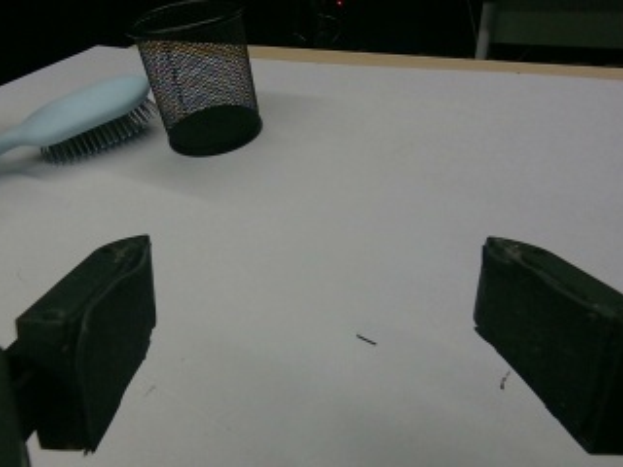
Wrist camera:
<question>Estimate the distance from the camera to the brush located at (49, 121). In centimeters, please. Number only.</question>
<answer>33.0</answer>
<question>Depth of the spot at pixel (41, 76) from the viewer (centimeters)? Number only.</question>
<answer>53.9</answer>
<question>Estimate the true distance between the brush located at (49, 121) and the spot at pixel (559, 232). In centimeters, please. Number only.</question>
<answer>37.2</answer>
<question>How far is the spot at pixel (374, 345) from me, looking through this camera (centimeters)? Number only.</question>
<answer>19.3</answer>
